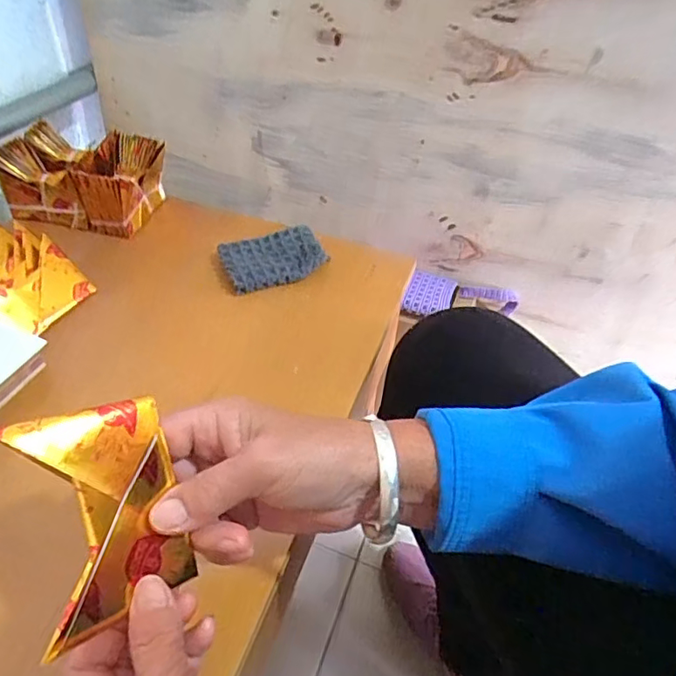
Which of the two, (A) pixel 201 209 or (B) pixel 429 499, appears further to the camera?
(A) pixel 201 209

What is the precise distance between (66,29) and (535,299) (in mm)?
767

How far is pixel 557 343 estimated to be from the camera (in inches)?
32.25

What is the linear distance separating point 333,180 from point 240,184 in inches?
5.88

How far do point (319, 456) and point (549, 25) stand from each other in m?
0.583

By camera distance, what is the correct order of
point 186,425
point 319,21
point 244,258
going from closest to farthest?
point 186,425
point 244,258
point 319,21

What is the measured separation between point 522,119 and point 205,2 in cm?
41.4

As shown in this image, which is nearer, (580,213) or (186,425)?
(186,425)

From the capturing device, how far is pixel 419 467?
302 millimetres

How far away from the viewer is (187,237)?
640 millimetres

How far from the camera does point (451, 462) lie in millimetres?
308

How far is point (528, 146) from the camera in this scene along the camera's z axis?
0.684 metres

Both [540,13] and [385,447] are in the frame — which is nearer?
[385,447]

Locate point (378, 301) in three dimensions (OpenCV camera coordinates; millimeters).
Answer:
(42, -39, 582)

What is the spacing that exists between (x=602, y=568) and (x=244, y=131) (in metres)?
0.671

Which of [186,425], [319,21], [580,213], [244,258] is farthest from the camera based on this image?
[580,213]

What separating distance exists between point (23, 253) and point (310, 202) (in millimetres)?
401

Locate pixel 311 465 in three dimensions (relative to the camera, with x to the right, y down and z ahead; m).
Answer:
(-0.013, 0.064, 0.278)

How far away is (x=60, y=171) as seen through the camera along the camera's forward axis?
63.1 cm

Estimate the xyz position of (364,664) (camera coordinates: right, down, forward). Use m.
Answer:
(0.031, 0.389, 0.675)

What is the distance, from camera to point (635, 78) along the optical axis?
61.7 centimetres

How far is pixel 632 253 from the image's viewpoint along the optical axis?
0.726m

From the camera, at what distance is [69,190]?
23.29 inches
